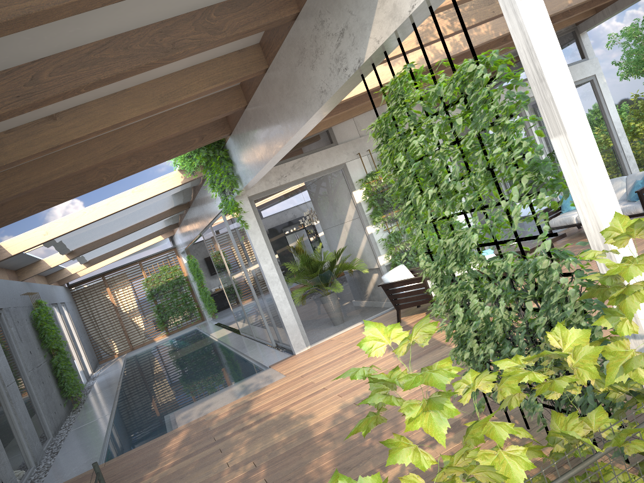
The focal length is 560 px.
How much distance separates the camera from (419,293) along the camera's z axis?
8063mm

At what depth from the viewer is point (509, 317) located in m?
3.36

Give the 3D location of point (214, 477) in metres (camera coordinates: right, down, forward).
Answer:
(-0.99, 2.16, 5.11)

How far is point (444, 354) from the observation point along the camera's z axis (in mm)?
6087

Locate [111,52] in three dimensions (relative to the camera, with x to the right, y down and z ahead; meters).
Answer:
(-1.47, -1.32, 3.91)

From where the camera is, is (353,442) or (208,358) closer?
(353,442)

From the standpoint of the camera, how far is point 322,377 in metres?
7.03

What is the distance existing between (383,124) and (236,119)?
145 inches

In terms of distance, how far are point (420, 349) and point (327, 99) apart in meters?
3.42

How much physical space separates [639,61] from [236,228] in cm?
1357

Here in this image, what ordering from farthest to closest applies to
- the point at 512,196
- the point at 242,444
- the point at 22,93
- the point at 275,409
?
the point at 275,409 > the point at 242,444 > the point at 22,93 > the point at 512,196

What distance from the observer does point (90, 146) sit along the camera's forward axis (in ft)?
19.5

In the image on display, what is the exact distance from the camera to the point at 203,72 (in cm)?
524

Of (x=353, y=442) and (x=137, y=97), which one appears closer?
(x=353, y=442)

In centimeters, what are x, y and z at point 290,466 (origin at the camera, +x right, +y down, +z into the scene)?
(-26, 189, 468)

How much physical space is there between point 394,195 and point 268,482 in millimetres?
2537

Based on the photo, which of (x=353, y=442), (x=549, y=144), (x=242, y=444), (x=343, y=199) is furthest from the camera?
(x=549, y=144)

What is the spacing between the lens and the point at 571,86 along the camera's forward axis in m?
2.47

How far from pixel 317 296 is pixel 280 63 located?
16.0ft

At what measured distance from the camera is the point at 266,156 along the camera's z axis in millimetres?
6511

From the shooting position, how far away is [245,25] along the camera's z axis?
4.23m

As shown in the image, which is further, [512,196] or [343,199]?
[343,199]

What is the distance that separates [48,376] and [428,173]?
1039cm
